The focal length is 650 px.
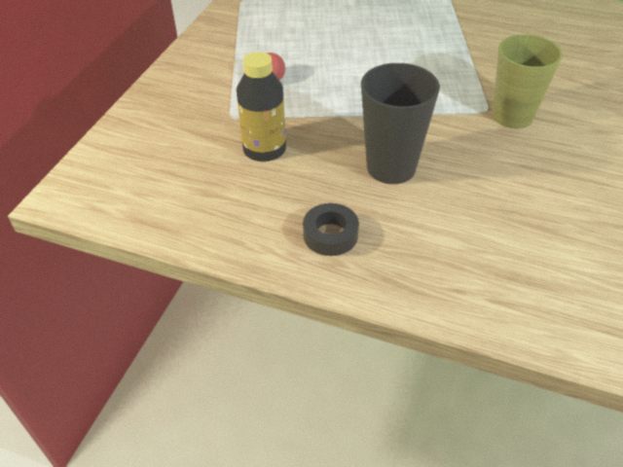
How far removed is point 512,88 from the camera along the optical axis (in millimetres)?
749

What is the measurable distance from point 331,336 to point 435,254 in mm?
976

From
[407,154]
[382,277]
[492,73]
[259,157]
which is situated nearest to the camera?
[382,277]

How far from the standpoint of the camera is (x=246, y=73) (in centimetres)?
68.8

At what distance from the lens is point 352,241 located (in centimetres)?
65.7

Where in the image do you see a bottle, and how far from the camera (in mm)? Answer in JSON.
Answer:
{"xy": [261, 109], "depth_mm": 702}

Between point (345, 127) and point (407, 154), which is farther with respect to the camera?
point (345, 127)

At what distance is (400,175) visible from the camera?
71.8 cm

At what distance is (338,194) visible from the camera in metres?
0.72

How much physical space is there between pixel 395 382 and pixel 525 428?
0.30m

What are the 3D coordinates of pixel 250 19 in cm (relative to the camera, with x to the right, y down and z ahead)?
(-9.2, -32.2, 97.4)

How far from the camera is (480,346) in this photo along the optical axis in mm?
584

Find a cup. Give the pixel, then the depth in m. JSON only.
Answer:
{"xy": [396, 125], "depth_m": 0.656}

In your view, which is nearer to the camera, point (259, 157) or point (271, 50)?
point (259, 157)

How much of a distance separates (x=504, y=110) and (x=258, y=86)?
0.30 meters

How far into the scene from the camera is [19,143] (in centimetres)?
100.7

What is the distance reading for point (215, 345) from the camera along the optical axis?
62.48 inches

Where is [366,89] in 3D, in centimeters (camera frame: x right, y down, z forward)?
(5.8, -15.2, 68.6)

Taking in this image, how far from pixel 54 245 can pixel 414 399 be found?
84.9 centimetres
